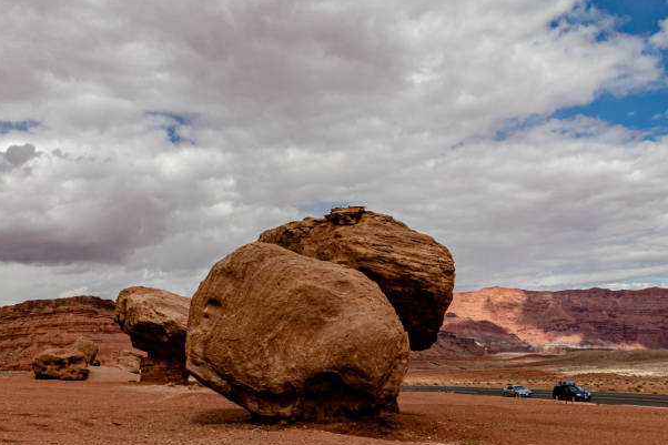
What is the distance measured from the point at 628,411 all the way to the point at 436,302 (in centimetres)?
1322

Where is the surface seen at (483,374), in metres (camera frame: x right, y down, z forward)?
(22.02, 22.49, 75.20)

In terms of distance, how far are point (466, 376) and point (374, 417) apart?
6585cm

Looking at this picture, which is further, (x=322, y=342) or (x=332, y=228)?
(x=332, y=228)

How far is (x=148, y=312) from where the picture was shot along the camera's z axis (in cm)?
2827

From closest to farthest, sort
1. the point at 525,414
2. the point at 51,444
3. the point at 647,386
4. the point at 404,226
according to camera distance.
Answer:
the point at 51,444 → the point at 404,226 → the point at 525,414 → the point at 647,386

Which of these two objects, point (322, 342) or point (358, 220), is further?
point (358, 220)

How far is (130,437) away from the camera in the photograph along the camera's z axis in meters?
11.7

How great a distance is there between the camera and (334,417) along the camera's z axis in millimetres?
12775

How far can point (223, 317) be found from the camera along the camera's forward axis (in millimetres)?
13501

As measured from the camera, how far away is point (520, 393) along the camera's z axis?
38318mm

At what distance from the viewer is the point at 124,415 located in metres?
16.1

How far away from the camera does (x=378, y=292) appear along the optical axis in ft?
45.2

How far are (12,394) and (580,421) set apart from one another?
2247 centimetres

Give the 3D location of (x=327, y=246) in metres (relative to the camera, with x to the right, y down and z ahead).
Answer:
(-0.20, 0.80, 16.42)

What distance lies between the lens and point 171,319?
27.8m

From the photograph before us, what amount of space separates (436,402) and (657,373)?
51926mm

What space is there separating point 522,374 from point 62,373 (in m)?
59.7

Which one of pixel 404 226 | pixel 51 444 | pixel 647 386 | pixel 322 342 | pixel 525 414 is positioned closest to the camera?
pixel 51 444

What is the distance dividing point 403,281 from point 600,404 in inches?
816

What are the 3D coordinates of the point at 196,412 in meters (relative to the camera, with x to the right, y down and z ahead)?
(-4.63, 6.42, 17.22)

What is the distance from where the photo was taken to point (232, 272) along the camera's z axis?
14.0 meters

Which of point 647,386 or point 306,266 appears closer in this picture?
point 306,266
